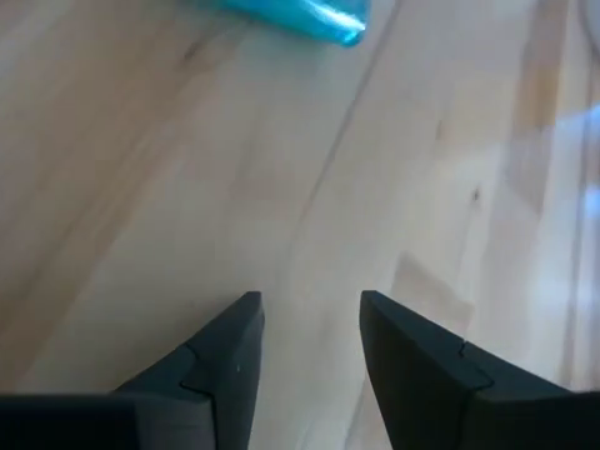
To line the gripper up with the blue bottle, it needs to move 0.6 cm to the right.
The approach-axis offset between the TCP and the blue bottle is 3.9 cm.
